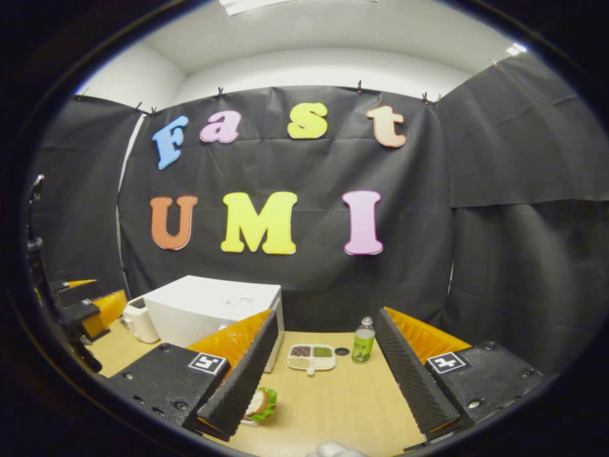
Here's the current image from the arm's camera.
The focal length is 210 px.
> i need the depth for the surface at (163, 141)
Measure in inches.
35.1 in
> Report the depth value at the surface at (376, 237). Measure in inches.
33.6 in
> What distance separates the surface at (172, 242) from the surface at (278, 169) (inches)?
27.5 in
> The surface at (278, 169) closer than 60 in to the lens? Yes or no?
yes
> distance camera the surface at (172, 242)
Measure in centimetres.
92.2 cm
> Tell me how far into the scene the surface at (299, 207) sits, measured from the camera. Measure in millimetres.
902 mm
